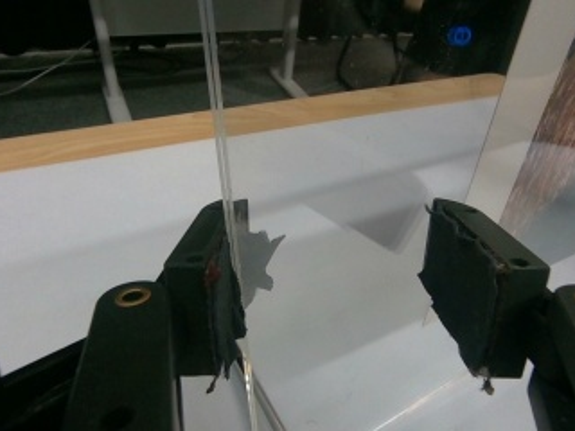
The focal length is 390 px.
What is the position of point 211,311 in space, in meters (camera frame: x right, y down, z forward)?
(-0.015, 0.019, 0.076)

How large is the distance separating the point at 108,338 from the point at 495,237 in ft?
0.242

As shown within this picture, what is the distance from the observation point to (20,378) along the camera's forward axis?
0.205 ft

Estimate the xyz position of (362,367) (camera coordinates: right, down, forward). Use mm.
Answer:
(38, 76, 194)

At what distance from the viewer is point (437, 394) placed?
18.8 cm

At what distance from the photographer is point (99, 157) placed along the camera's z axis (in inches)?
11.80

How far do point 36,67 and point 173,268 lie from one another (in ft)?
6.814

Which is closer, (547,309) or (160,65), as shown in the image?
(547,309)

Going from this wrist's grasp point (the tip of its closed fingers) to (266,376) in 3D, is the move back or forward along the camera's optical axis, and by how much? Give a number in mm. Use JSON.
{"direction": "forward", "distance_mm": 75}

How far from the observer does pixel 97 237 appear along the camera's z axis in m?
0.239

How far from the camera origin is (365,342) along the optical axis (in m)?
0.205

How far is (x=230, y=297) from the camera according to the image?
0.291 ft

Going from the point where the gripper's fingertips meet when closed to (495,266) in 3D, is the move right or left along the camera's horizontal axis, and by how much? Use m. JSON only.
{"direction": "right", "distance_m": 0.024}

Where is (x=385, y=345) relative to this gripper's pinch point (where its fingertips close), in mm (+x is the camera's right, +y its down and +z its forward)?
(38, 67, 94)

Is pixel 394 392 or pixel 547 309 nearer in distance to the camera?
pixel 547 309

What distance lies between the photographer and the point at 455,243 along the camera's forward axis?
3.27 inches

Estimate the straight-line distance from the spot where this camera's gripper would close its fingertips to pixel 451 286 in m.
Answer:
0.037

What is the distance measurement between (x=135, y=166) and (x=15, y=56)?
76.30 inches

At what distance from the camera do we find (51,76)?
5.664ft

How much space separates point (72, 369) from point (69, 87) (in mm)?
1925

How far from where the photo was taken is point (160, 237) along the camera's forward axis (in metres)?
0.245

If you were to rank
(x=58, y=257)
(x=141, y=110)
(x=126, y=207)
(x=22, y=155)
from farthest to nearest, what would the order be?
(x=141, y=110) > (x=22, y=155) > (x=126, y=207) > (x=58, y=257)

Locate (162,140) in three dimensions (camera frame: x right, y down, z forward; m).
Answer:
(-0.113, -0.067, 0.357)

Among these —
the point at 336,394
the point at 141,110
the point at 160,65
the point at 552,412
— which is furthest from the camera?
the point at 160,65

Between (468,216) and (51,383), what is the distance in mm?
87

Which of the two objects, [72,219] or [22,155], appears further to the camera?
[22,155]

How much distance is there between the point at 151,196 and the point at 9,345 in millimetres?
120
